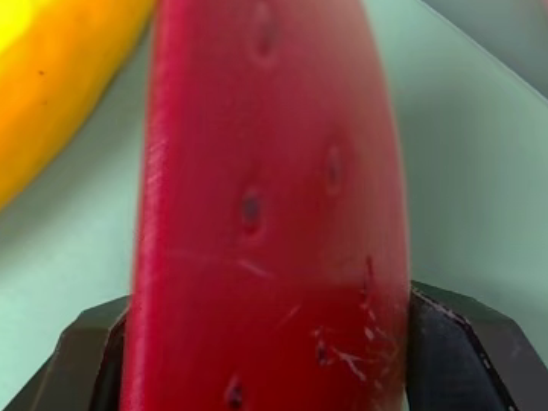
what depth is the surface at (x=12, y=148) at
Answer in meters. Reply in plain English. Answer: It's about 0.100 m away.
How long would a straight line from the surface at (x=279, y=390) to the watermelon at (x=265, y=280) be? Answer in meters. Reply in plain English. Answer: Close to 0.012 m.
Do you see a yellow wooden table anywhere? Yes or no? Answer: no
Need depth of the surface at (x=265, y=37) from the camera. Answer in meters. Reply in plain English. Answer: About 0.063 m.
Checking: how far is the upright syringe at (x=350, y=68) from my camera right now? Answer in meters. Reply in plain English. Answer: I don't see the upright syringe anywhere in the frame.
